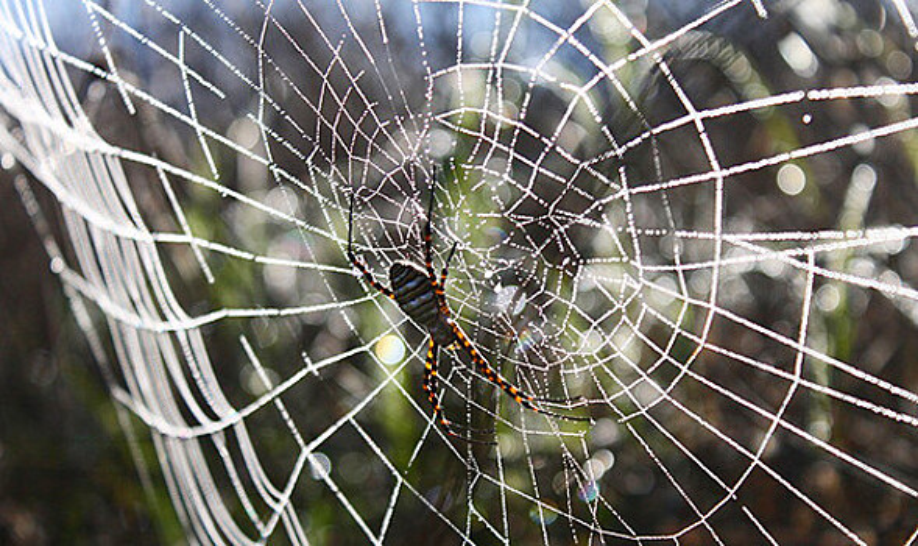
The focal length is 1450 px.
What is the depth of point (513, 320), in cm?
31.4
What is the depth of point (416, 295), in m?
0.286
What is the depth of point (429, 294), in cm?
28.6
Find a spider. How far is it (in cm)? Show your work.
Location: (438, 319)
Edge pixels: (351, 194), (563, 418)
Size in the image = sqrt((563 - 351)^2 + (418 - 194)^2) = 308 px
Real size: about 6.1 cm
Depth = focal length * real size / size in the image = 1450 * 6.1 / 308 = 28.7 cm
